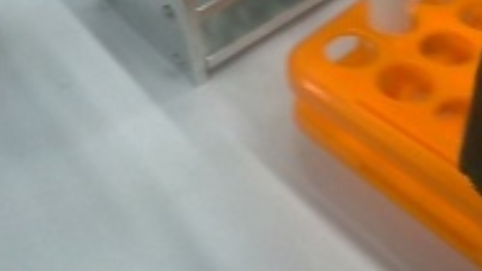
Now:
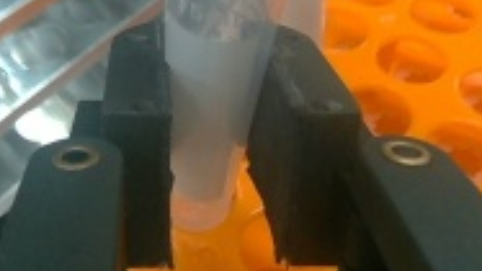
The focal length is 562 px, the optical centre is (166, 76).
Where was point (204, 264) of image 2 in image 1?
[397, 50]
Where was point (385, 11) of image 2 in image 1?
out of view
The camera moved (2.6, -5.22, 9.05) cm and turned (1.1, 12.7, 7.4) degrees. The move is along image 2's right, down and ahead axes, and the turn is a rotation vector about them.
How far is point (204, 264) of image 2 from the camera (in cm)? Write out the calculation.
In image 1: (397, 50)
Lens distortion: small
Corrected for the turn = (397, 50) rotated by (-1.1, -12.7, -7.4) degrees = (257, 42)
Parallax in y = 42 - 264 = -222 px
Pixels from centre = 42 - 76 = -34 px
Depth = (focal length * move down - pixels from centre * move ahead) / parallax = (562 * (-5.22) - (-34) * 9.05) / (-222) = (-2933.64 - (-307.7)) / (-222) = -2625.94 / (-222) = 11.8 cm
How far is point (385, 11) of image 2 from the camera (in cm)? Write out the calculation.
In image 1: out of view, so can't triangulate
Depth by eye: about 16.5 cm
